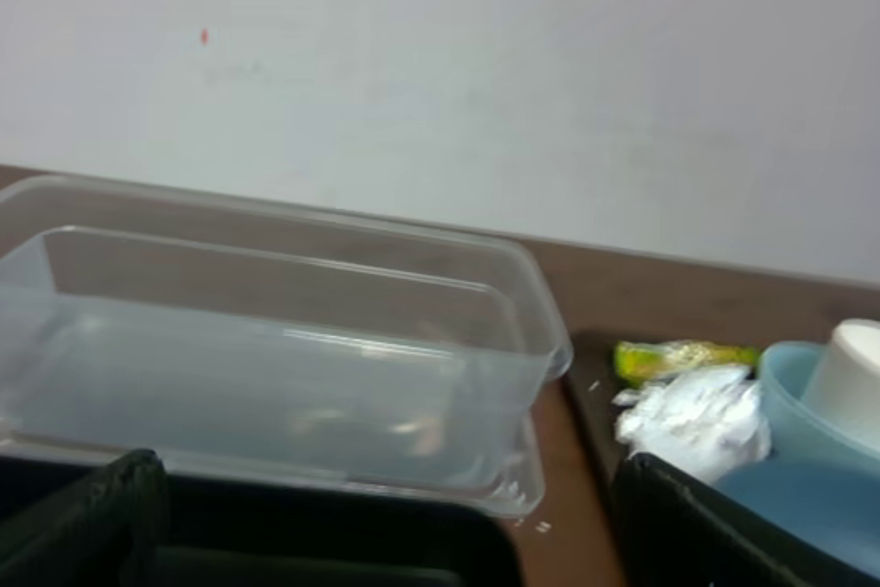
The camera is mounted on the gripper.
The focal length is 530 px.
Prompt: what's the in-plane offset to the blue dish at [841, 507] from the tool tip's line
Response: That's 243 millimetres to the right and 155 millimetres down.

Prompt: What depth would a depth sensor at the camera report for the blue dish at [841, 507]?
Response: 282 millimetres.

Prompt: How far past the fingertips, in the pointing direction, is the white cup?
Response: Roughly 187 millimetres.

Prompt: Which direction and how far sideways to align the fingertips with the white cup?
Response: About 280 millimetres to the right.

